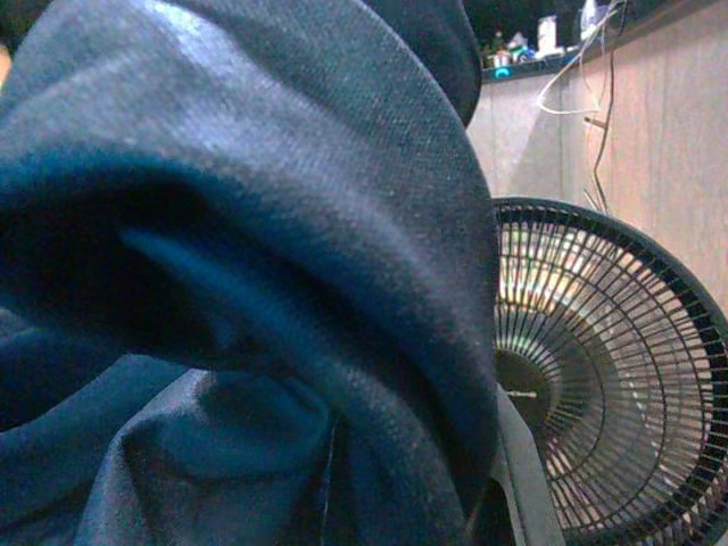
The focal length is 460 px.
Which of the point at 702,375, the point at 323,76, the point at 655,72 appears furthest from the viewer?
the point at 655,72

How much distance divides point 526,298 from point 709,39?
0.448 metres

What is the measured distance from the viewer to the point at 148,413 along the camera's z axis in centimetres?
8.0

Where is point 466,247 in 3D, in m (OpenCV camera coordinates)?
(0.014, -0.003, 0.063)

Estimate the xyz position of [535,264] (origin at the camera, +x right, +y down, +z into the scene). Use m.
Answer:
(0.147, -0.002, 0.397)

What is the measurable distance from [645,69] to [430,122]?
3.134ft

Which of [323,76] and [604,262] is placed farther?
[604,262]

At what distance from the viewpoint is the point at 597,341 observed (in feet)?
1.241

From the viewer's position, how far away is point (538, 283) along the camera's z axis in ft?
1.303

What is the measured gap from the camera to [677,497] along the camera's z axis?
356 mm

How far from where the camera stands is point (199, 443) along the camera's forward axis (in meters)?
0.082

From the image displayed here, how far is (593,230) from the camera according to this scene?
0.368 m

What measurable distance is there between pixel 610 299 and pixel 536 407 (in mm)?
109

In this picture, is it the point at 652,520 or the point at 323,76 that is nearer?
the point at 323,76

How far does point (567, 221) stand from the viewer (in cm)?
37.7

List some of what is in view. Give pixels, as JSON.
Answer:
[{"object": "navy shirt", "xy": [228, 284]}]

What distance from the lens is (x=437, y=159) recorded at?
0.062 m

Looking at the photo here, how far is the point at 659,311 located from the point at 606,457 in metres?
0.130
